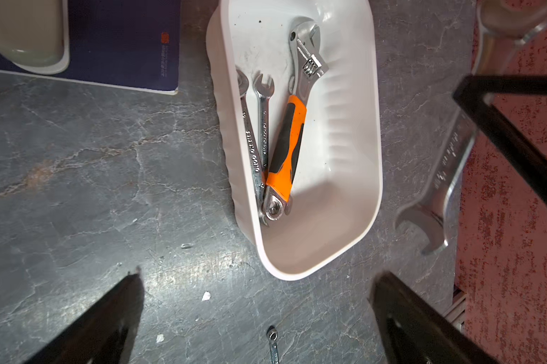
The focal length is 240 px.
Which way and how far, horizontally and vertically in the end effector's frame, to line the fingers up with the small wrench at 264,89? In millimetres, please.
You'd move 7 mm right and 28 mm up.
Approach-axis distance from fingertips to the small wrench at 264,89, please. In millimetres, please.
Around 186 mm forward.
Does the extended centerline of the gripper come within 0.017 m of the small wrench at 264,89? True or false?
false
